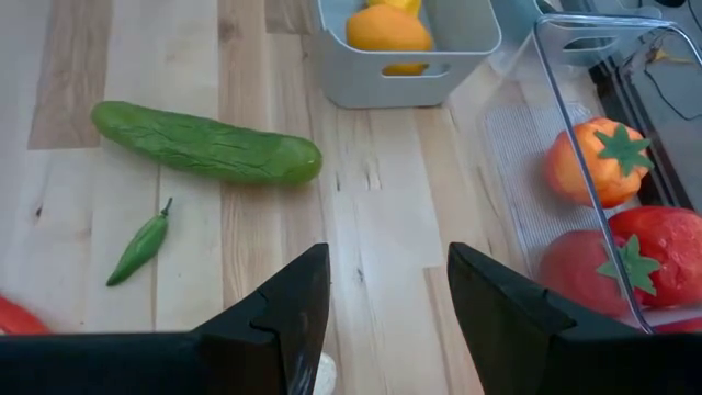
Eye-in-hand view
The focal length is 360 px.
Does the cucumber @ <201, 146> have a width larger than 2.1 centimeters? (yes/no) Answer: Yes.
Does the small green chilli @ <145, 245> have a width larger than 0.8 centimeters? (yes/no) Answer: Yes.
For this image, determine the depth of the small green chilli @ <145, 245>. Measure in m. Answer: Somewhere near 0.245 meters.
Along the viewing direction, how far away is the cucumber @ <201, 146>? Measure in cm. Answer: Its depth is about 24.9 centimeters.
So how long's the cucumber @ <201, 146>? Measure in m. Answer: I'd put the cucumber @ <201, 146> at 0.160 meters.
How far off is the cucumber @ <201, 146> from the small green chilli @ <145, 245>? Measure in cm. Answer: It's about 7.8 centimeters.
